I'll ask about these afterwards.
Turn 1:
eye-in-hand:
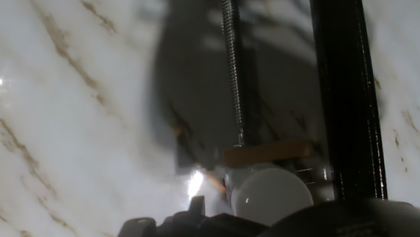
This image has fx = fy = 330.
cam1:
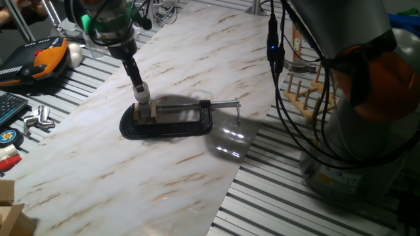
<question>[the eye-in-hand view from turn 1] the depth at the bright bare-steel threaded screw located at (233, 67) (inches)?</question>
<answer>12 in</answer>
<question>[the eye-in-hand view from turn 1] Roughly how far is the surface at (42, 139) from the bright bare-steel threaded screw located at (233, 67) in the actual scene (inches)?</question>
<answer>7 in</answer>
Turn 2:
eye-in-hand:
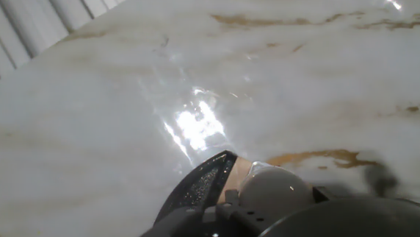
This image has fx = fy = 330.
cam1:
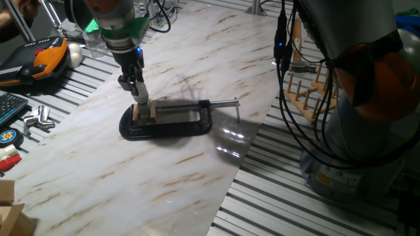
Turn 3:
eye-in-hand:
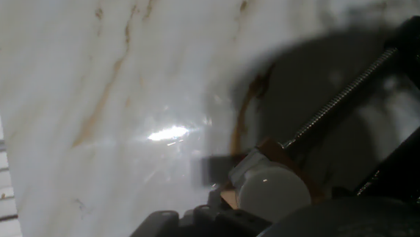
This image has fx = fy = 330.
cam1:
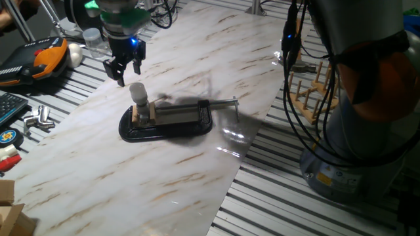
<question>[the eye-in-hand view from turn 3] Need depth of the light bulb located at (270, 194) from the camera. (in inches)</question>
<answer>9 in</answer>
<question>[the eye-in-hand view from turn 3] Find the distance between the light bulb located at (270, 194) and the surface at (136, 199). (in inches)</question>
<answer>6 in</answer>
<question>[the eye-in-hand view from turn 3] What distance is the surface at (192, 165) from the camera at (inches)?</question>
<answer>13 in</answer>
